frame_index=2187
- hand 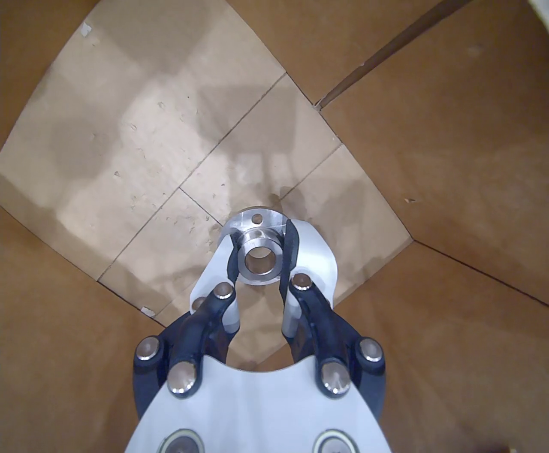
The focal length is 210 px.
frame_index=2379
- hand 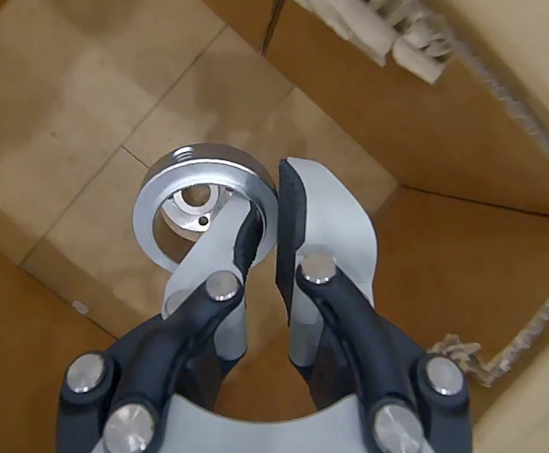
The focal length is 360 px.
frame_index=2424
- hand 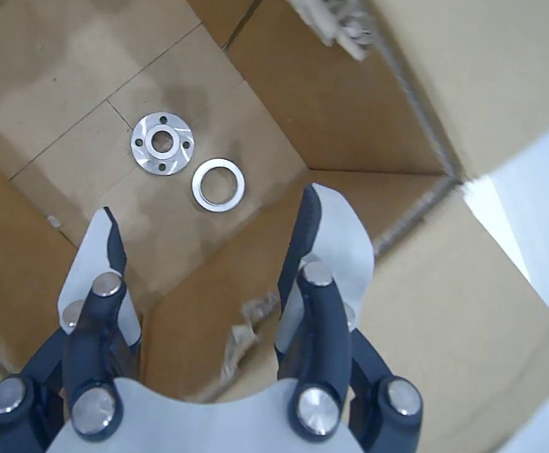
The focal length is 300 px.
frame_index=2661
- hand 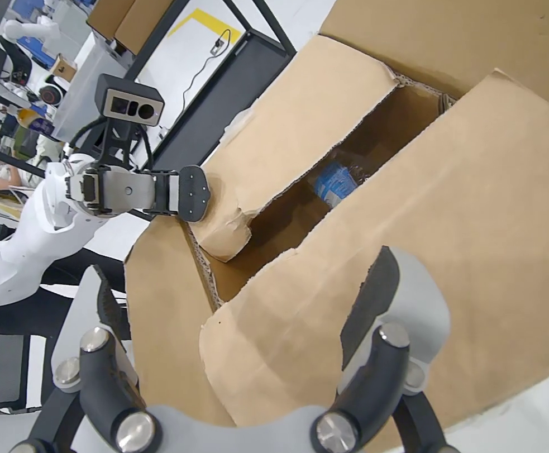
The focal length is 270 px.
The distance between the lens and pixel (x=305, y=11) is 1501 mm.
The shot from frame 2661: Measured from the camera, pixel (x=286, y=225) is 407 mm away.
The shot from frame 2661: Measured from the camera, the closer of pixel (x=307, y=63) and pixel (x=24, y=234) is pixel (x=307, y=63).
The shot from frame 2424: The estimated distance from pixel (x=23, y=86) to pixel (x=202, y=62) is 154 mm.
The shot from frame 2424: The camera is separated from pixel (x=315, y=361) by 71 mm.
